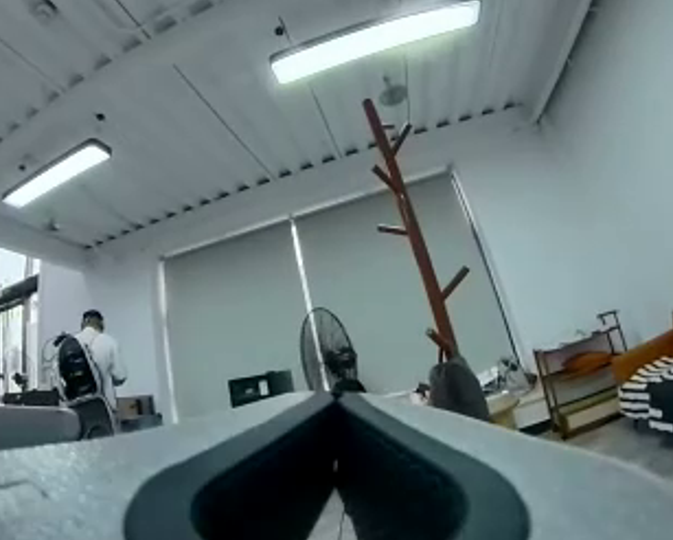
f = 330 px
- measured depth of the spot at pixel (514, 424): 1.93 meters
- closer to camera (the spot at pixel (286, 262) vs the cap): the cap
